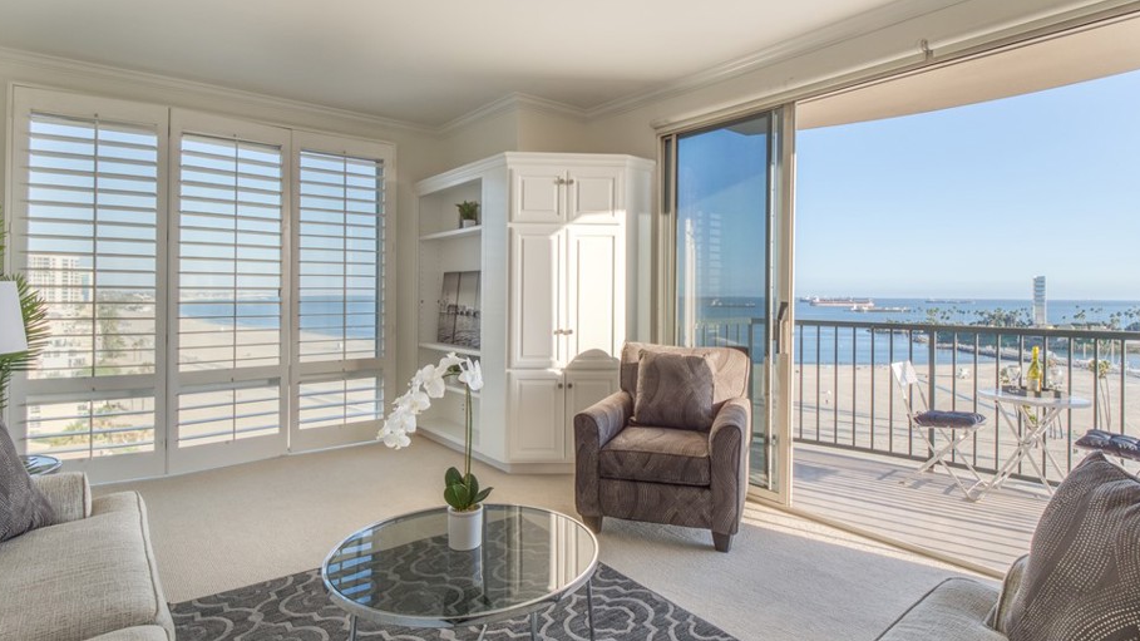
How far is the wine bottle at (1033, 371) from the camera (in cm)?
371.3
